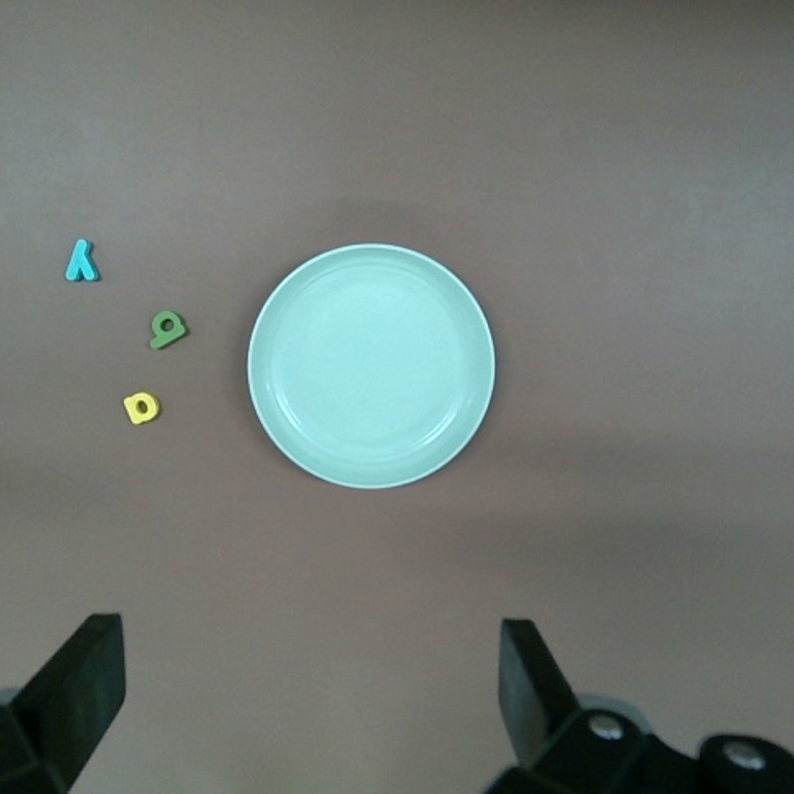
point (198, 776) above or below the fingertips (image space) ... Below.
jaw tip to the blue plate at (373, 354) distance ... 38.3 centimetres.
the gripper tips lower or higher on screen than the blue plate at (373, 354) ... Lower.
